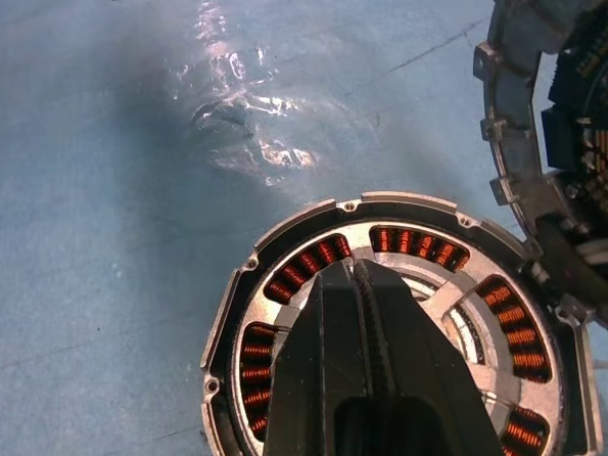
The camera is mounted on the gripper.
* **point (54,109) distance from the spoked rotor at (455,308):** 21.4 centimeters.
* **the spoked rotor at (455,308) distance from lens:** 11.1 centimeters.
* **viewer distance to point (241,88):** 20.6 centimeters.
